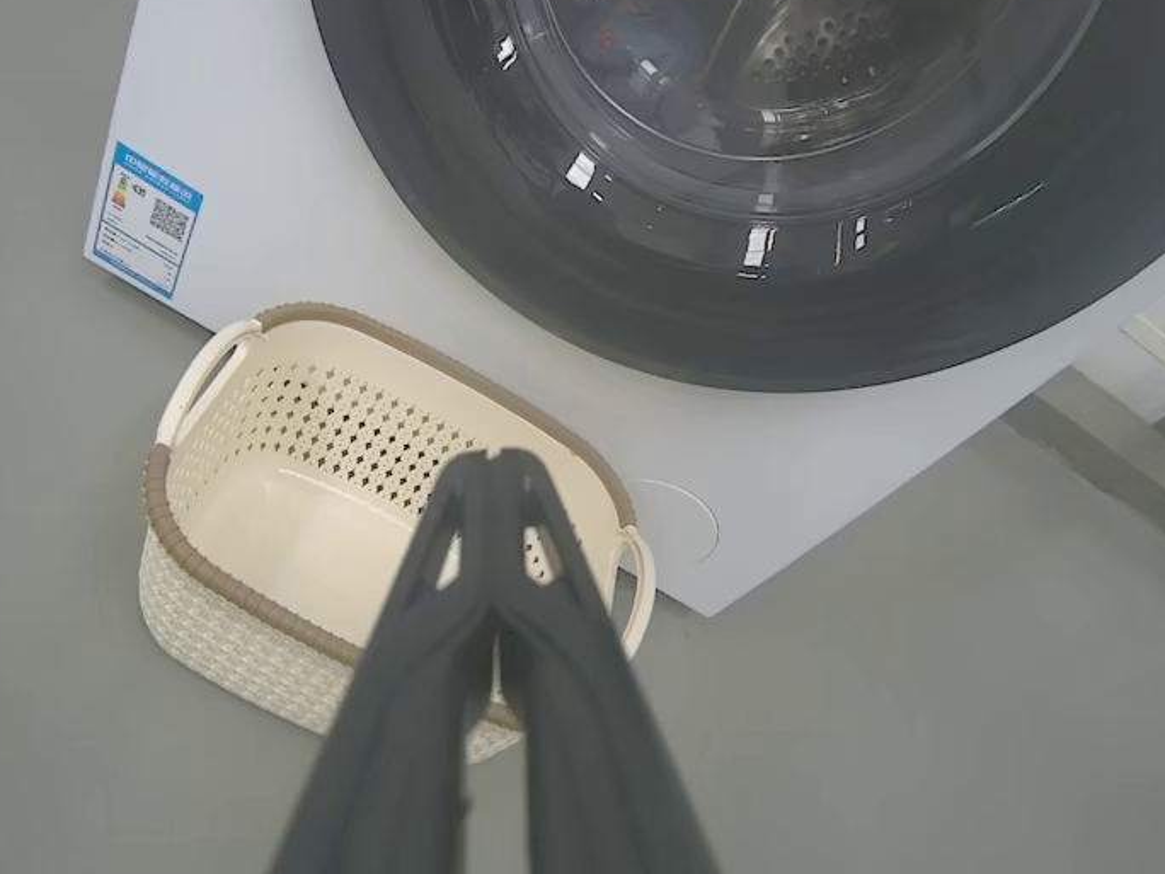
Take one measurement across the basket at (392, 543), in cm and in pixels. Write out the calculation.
Actual span ≈ 22.5 cm
Endpoints: (296, 723), (481, 379)
Span in pixels = √((481 − 296)² + (723 − 379)²) = 391 px
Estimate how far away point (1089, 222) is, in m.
0.382
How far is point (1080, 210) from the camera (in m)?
0.381
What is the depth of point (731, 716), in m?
0.621
